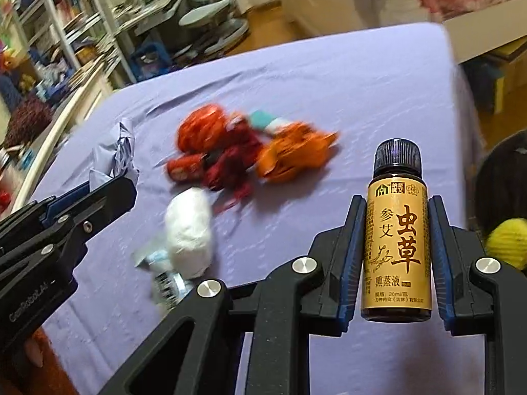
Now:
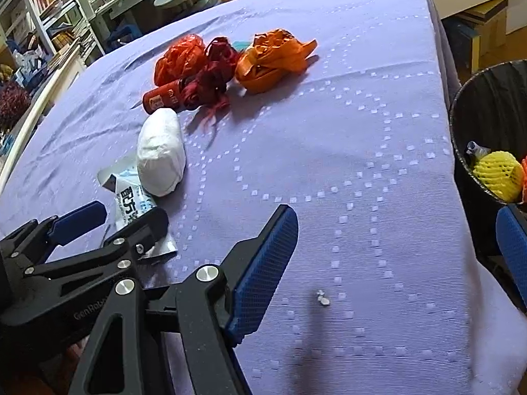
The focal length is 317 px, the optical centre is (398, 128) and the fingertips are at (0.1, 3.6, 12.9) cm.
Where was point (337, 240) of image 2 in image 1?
[357, 351]
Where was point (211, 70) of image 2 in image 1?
[233, 156]
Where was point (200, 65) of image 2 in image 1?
[221, 143]
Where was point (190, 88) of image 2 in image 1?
[213, 172]
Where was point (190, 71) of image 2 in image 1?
[211, 147]
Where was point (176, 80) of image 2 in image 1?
[198, 154]
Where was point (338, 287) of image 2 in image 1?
[356, 390]
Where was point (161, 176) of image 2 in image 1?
[193, 263]
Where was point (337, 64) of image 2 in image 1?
[359, 160]
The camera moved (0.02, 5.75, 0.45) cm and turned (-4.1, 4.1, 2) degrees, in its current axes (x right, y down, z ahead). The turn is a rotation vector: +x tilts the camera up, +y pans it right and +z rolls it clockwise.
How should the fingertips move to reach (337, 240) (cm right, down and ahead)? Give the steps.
Match in image 1: (357, 351)
Lens distortion: too large to triangulate
Estimated depth ~ 13.8 cm
Right of the camera ~ -2.8 cm
Down from the camera ~ 5.2 cm
Offset = (right, down, depth) - fingertips = (-2.8, 5.2, 13.8) - (0.1, 3.6, 12.9) = (-2.9, 1.6, 0.9) cm
Between the fingers? maybe
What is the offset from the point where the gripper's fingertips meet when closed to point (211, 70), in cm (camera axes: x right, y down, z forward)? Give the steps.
Match in image 1: (233, 156)
Lens distortion: too large to triangulate
Estimated depth ~ 22.3 cm
Right of the camera ~ -15.2 cm
Down from the camera ~ -4.7 cm
Offset = (right, down, depth) - fingertips = (-15.2, -4.7, 22.3) - (0.1, 3.6, 12.9) = (-15.3, -8.3, 9.4) cm
Between the fingers? no
